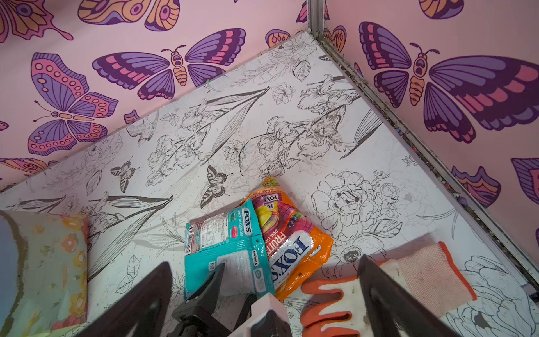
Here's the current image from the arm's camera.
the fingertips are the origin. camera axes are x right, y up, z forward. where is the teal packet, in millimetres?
(-66, -64, 219)
